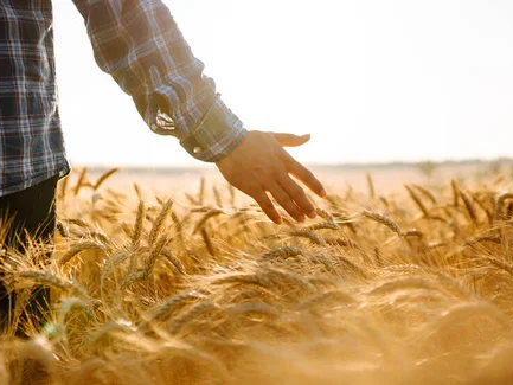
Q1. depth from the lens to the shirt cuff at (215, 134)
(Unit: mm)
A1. Around 1500 millimeters

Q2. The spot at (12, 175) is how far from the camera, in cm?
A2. Around 141.9 centimeters

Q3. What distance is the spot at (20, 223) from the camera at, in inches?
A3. Around 58.2 inches

